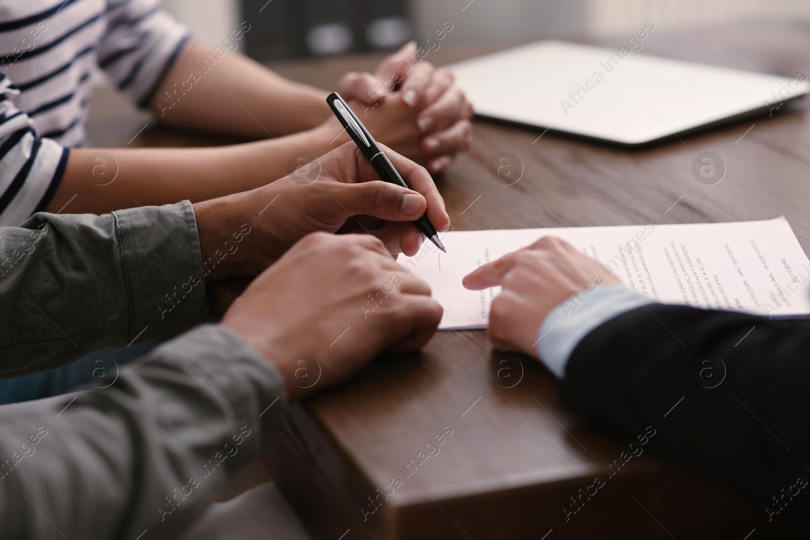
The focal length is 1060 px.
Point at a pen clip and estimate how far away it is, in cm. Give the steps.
Location: (351, 121)
Edges: (334, 99), (369, 147)
Span in pixels = sqrt((369 - 334)**2 + (147 - 99)**2) = 59 px
Actual span ~ 4.3 cm
Distance from the camera = focal length * actual span / span in pixels = 1060 * 4.3 / 59 = 77.3 cm
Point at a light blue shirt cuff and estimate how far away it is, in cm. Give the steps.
Location: (581, 321)
Edges: (538, 353), (630, 288)
Span in pixels = sqrt((630 - 538)**2 + (353 - 288)**2) = 113 px
Actual span ~ 6.8 cm
Distance from the camera = focal length * actual span / span in pixels = 1060 * 6.8 / 113 = 63.8 cm
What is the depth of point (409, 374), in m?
0.647
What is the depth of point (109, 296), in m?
0.735
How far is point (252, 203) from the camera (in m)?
0.772
